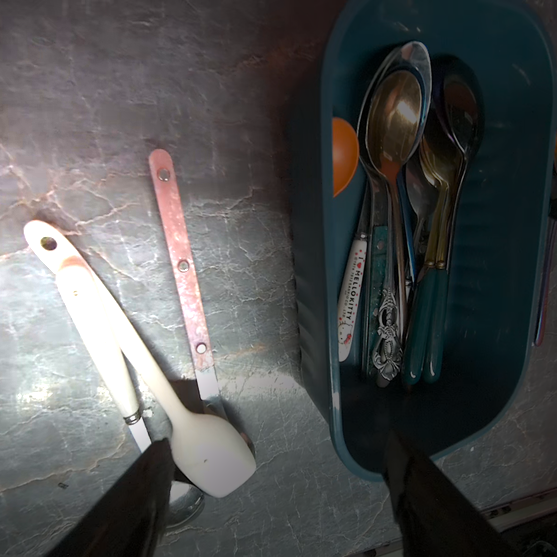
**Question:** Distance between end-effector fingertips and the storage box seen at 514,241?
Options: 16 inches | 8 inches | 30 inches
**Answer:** 8 inches

